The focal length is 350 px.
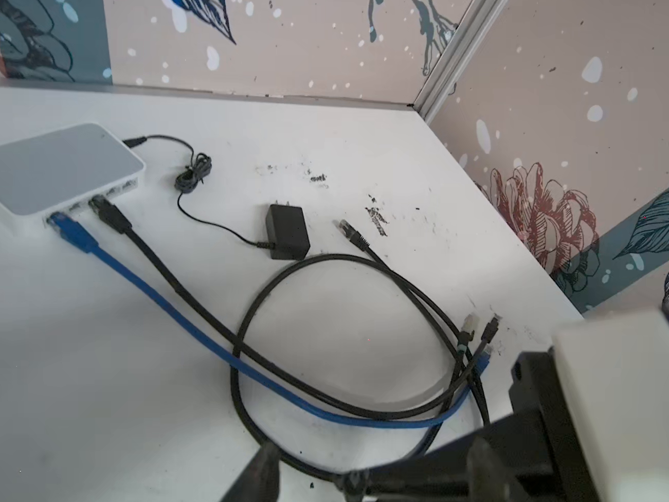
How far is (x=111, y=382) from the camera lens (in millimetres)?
250

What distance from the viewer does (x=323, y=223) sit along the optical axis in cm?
41.7

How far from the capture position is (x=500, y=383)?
37.7 cm

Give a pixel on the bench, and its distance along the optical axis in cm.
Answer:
(40, 357), 24.5 cm

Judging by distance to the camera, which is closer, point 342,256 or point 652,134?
point 342,256

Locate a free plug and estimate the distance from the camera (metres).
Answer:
[350,228], 0.413 metres

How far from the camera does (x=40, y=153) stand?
12.00 inches

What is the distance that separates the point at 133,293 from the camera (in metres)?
0.290

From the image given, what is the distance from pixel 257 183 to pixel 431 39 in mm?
467

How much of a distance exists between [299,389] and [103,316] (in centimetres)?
15.4

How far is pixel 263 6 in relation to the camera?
1.533 ft

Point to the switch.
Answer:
[49, 171]

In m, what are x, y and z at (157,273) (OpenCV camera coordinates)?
(-0.144, 0.018, 0.306)

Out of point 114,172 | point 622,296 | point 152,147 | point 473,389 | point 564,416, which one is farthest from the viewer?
point 622,296

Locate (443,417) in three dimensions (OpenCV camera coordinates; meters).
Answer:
(0.103, 0.146, 0.313)

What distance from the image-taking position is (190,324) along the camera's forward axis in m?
0.273

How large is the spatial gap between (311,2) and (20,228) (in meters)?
0.422

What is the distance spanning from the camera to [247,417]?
26.2cm

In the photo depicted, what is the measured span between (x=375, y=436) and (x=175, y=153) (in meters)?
0.333

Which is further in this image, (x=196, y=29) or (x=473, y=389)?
(x=196, y=29)
